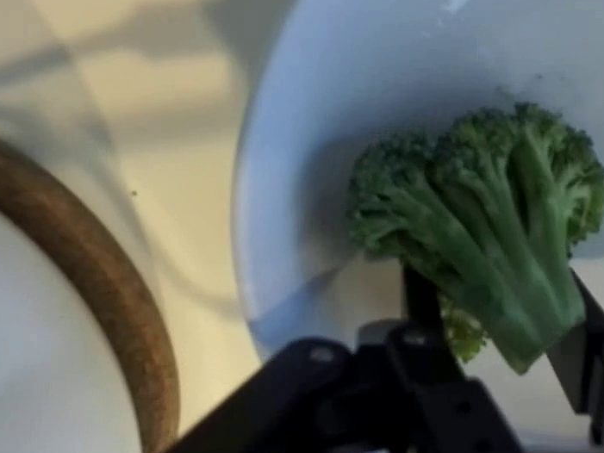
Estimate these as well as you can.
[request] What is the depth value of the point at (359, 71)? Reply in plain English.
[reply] The point at (359, 71) sits 14.4 cm from the camera.
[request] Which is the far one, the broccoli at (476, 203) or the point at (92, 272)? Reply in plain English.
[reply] Of the broccoli at (476, 203) and the point at (92, 272), the camera is farther from the point at (92, 272).
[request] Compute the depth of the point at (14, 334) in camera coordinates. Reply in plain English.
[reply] Relative to the camera, the point at (14, 334) sits at a depth of 14.9 cm.
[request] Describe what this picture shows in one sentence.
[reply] A black gripper is at a piece of broccoli over a white dish, with a round white item with a brown rim to the left on a pale surface.
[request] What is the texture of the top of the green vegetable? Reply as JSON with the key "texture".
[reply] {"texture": "bumpy"}
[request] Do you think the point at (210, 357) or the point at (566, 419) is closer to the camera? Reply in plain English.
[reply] Of the point at (210, 357) and the point at (566, 419), the shallower in depth is the point at (566, 419).
